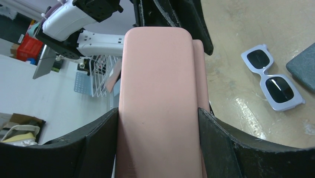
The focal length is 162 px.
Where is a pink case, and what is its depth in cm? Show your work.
Location: (160, 67)
Opposite edges: (119, 101), (209, 105)
Size in pixels = sqrt((209 - 119)**2 + (105 - 101)**2) = 90 px
Physical size ~ 8.2 cm
Depth = focal length * physical size / size in pixels = 162 * 8.2 / 90 = 14.8 cm
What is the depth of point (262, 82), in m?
0.298
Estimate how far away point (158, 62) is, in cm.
15.0
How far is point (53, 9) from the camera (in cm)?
37.6
